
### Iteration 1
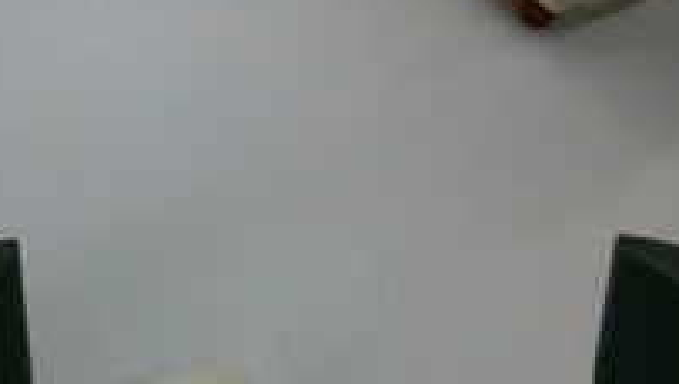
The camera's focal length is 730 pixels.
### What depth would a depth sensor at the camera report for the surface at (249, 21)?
290 mm.


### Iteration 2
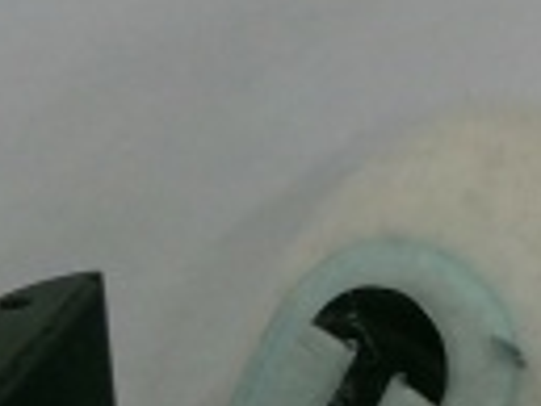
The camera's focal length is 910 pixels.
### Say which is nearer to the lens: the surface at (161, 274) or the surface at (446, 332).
The surface at (446, 332).


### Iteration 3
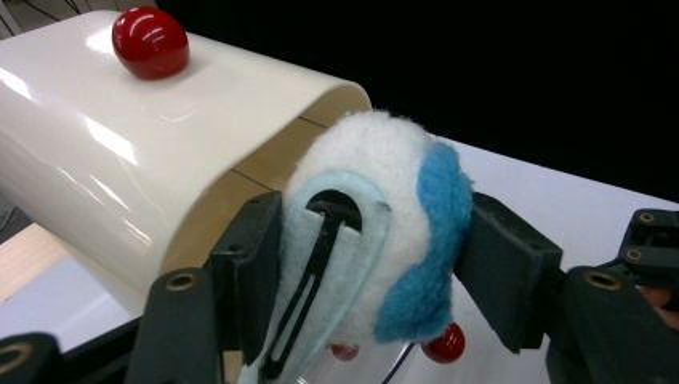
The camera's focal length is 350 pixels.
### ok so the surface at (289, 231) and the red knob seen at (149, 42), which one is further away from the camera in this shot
The red knob seen at (149, 42).

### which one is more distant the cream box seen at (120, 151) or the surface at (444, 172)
The cream box seen at (120, 151).

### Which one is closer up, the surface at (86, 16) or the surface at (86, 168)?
The surface at (86, 168).

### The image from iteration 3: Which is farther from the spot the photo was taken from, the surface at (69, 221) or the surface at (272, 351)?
The surface at (69, 221).

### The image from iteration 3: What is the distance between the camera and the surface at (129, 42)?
120 mm.

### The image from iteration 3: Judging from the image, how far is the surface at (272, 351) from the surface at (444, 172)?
61 mm.

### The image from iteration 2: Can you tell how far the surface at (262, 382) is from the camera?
87 mm.

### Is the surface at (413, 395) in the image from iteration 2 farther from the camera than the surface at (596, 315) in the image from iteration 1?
No.

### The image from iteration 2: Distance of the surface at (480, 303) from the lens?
92 mm.

